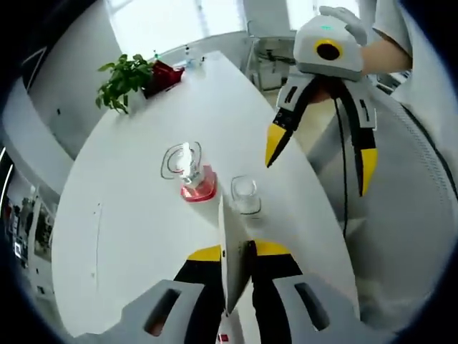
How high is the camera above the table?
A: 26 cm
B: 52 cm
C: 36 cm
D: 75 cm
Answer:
A: 26 cm
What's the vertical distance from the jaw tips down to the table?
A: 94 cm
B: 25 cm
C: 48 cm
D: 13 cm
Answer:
D: 13 cm
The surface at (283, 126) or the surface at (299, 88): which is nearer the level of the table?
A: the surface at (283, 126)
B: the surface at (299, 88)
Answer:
A: the surface at (283, 126)
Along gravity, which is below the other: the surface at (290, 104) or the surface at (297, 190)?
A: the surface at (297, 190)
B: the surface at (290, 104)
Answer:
A: the surface at (297, 190)
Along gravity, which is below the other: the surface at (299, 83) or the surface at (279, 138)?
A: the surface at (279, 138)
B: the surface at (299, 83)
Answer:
A: the surface at (279, 138)
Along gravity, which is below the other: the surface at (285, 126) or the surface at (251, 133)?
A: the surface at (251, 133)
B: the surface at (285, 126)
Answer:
A: the surface at (251, 133)
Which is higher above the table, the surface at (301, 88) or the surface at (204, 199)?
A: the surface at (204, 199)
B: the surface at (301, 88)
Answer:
B: the surface at (301, 88)
